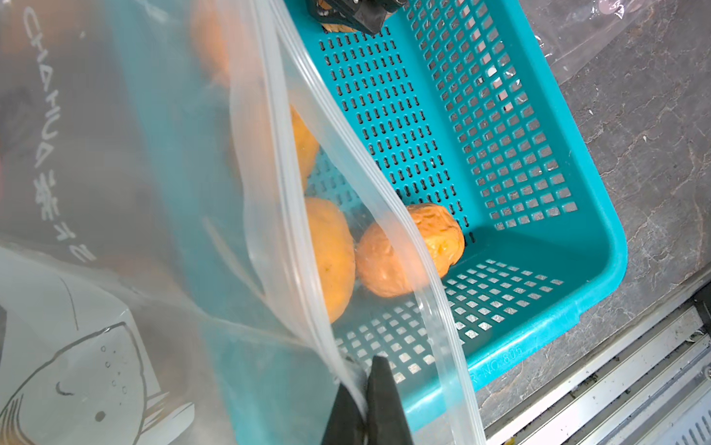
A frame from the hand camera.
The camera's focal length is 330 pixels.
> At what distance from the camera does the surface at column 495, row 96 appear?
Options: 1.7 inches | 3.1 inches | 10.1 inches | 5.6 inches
10.1 inches
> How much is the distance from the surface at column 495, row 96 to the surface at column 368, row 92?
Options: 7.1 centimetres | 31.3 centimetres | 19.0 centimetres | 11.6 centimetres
11.6 centimetres
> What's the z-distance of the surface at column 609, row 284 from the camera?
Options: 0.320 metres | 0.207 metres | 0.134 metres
0.207 metres
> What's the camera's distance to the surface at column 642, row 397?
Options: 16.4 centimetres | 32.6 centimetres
32.6 centimetres
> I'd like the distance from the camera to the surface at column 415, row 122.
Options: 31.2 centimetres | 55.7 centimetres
31.2 centimetres
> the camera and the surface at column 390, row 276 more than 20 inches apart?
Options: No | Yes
No
